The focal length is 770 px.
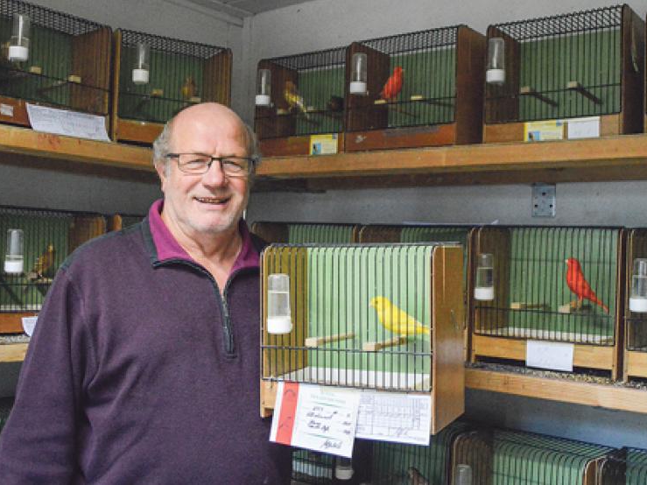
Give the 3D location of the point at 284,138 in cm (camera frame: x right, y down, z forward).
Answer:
(-11, -31, 227)

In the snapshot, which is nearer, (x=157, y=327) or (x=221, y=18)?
(x=157, y=327)

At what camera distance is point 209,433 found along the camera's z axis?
1.32 m

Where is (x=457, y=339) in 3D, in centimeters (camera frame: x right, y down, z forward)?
(25, 18, 142)

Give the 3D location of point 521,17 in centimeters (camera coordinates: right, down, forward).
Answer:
(57, -65, 223)

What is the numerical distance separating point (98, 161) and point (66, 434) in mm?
916

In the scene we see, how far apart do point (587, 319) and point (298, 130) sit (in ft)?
3.30

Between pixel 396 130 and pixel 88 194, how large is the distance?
107 centimetres

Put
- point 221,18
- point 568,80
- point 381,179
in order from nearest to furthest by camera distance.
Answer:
point 568,80 < point 381,179 < point 221,18

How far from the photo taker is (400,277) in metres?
1.41

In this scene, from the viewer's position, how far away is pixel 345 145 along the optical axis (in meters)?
2.11

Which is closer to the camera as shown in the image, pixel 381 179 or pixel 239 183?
pixel 239 183

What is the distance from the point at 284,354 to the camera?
4.62 feet

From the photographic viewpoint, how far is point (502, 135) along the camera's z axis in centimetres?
189

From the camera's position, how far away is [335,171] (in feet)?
6.78

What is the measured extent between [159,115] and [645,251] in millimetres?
1360

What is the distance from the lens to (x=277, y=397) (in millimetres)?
1331

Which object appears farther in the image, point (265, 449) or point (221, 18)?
point (221, 18)

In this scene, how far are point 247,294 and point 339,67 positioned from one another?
1061mm

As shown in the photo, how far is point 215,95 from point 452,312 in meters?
1.27

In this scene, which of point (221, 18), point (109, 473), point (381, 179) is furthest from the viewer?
point (221, 18)

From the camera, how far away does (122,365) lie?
132cm

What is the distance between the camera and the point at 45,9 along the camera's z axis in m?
1.98
